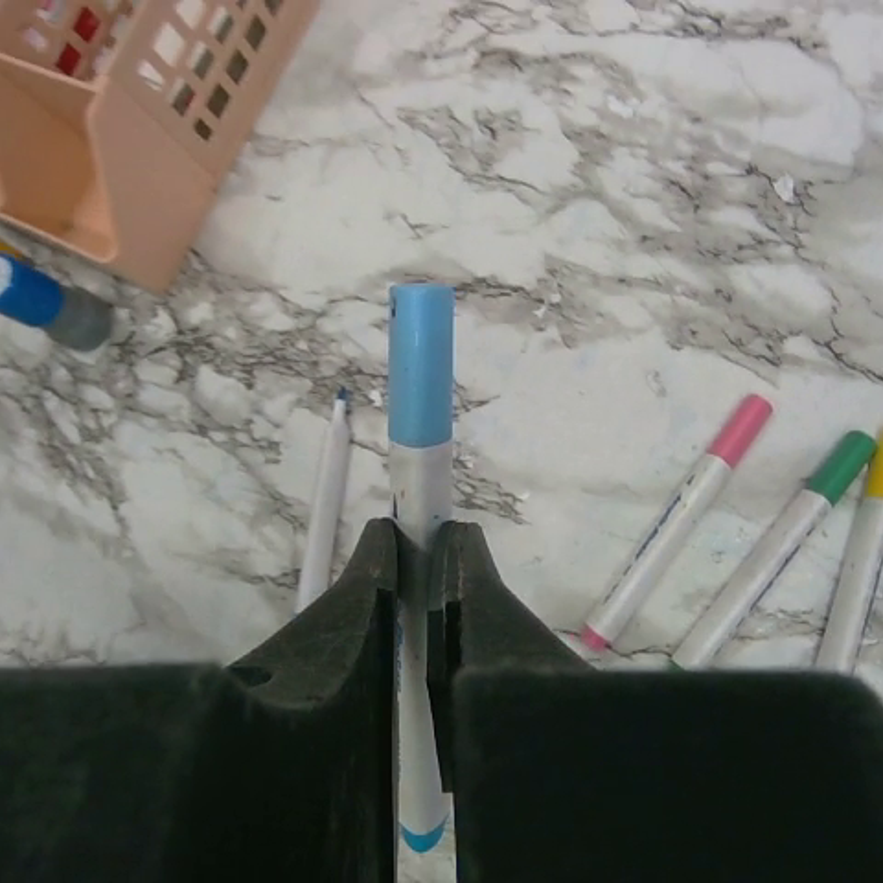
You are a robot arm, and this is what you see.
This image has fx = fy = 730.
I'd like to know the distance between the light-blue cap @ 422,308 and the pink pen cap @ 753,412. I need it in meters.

0.204 m

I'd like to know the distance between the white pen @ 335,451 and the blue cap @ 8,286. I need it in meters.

0.169 m

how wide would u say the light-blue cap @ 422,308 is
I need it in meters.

0.012 m

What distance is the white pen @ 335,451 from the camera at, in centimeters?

33.9 cm

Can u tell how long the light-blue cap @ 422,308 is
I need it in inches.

1.2 in

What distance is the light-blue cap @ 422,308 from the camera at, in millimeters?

133 mm

